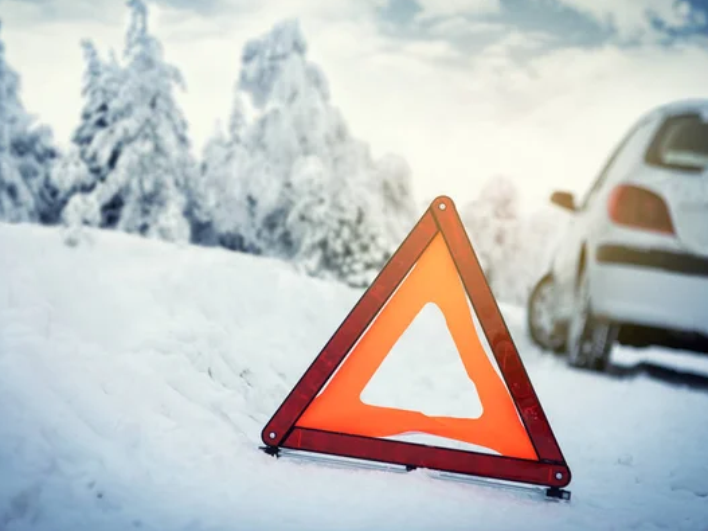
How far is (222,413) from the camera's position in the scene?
3.79 metres

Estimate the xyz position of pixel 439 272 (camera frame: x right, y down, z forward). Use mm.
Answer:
(446, 35, 3431)

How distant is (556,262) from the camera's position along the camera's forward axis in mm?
6960

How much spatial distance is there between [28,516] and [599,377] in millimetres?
4697

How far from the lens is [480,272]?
11.0 feet

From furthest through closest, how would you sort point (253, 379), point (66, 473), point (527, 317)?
point (527, 317)
point (253, 379)
point (66, 473)

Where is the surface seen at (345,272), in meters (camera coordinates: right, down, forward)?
(-0.18, 0.15, 14.26)

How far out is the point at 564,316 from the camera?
647 centimetres

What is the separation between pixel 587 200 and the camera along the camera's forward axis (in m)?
5.96

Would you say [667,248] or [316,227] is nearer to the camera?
[667,248]

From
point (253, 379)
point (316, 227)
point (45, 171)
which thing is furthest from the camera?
point (45, 171)

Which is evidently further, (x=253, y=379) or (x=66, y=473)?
(x=253, y=379)

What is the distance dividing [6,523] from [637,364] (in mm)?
5224

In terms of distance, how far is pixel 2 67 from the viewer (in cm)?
2219

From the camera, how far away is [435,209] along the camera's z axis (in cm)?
340

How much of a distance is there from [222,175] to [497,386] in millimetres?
17782

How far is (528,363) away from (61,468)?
496 cm

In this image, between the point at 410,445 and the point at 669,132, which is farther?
the point at 669,132

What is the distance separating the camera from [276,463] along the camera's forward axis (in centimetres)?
325

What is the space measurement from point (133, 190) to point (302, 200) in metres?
5.77

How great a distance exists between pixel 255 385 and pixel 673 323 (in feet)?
10.2

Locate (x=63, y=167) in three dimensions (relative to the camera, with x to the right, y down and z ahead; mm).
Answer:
(-8623, -2913, 19429)

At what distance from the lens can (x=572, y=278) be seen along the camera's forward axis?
6.11 m
